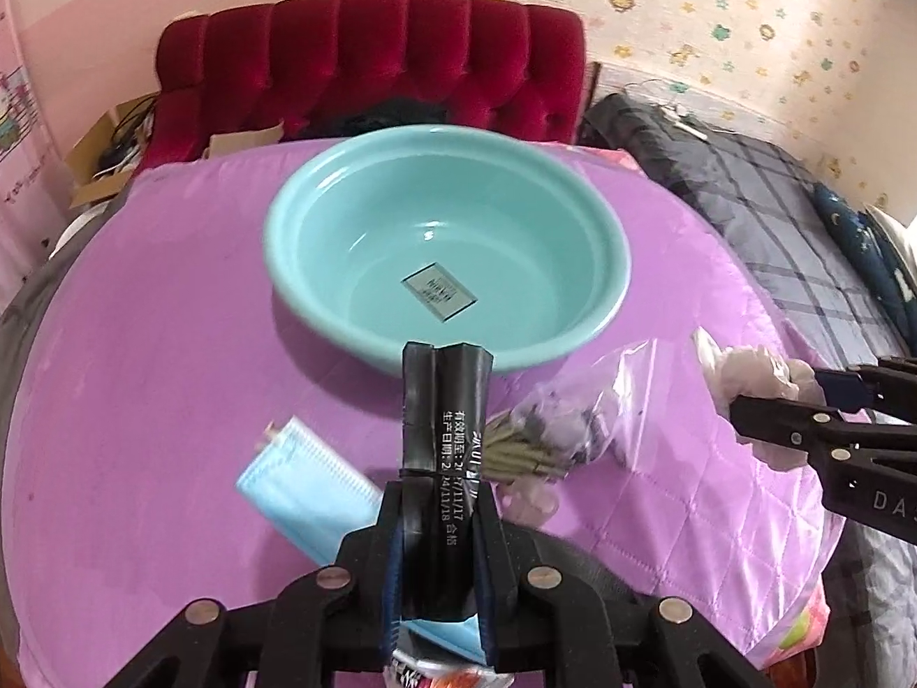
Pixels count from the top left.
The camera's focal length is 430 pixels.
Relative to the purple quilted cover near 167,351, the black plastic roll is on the right in the image.
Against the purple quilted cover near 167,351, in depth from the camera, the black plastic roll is closer.
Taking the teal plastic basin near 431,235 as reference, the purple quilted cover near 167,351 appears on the left side in the photo.
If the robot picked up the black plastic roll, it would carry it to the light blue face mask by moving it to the left in the frame.
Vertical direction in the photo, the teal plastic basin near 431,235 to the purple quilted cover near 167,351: down.
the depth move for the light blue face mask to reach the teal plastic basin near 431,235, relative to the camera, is farther
